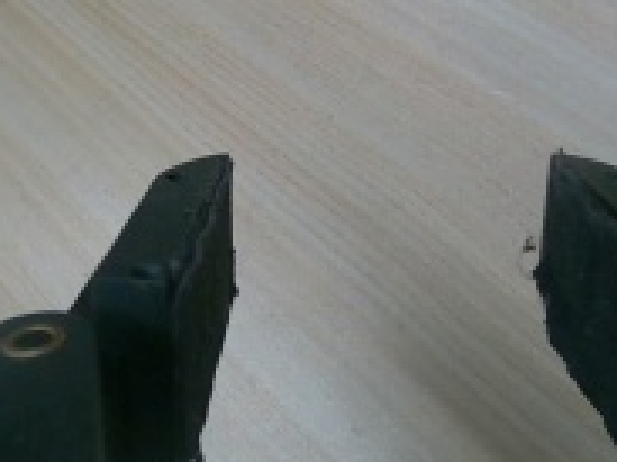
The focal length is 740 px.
Prompt: What depth would a depth sensor at the camera report for the spot at pixel [490, 220]?
Options: 15.4 cm | 8.9 cm
Response: 15.4 cm

Prompt: camera to the spot at pixel [473, 220] distance pls
Options: 35.8 cm | 15.5 cm | 23.6 cm
Response: 15.5 cm

Prompt: Distance from the spot at pixel [490, 220] to the spot at pixel [311, 419]?
Options: 8.9 cm | 5.5 cm | 2.1 cm | 3.4 cm
Response: 5.5 cm

Prompt: Is it the spot at pixel [605, 288] or the spot at pixel [325, 139] that's farther from the camera?
Options: the spot at pixel [325, 139] | the spot at pixel [605, 288]
Response: the spot at pixel [325, 139]

Prompt: Let me know the depth of the spot at pixel [311, 419].
Options: 15.5 cm | 29.6 cm
Response: 15.5 cm

Prompt: How far off is the spot at pixel [460, 379] from whoever took this picture?
Options: 22.7 cm | 9.6 cm | 14.8 cm
Response: 14.8 cm

Prompt: If I'm looking through this camera, how far away is the spot at pixel [483, 35]?
Options: 7.8 cm | 16.6 cm | 3.6 cm
Response: 16.6 cm

